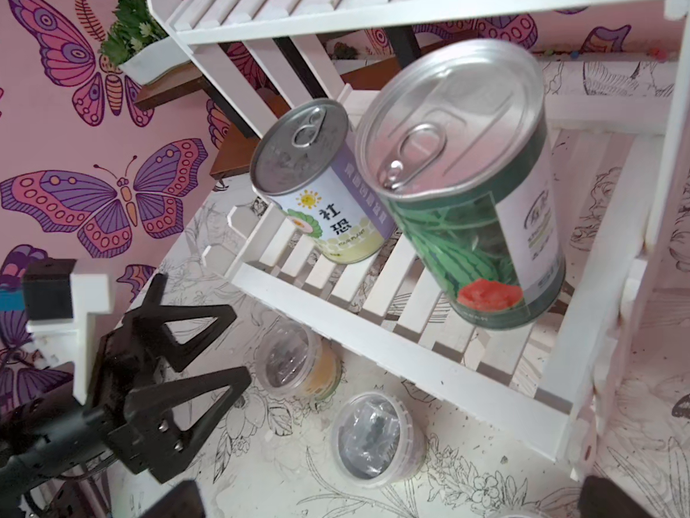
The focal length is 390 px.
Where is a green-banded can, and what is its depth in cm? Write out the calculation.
Position in the image: (450, 136)
Endpoints: (381, 197), (552, 177)
Apparent span = sqrt((552 - 381)**2 + (197 - 177)**2) = 172 px
Actual span ~ 6.7 cm
Depth = focal length * actual span / apparent span = 390 * 6.7 / 172 = 15.2 cm
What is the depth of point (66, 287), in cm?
24.7
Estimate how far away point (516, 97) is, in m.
0.14
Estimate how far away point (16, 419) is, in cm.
27.0
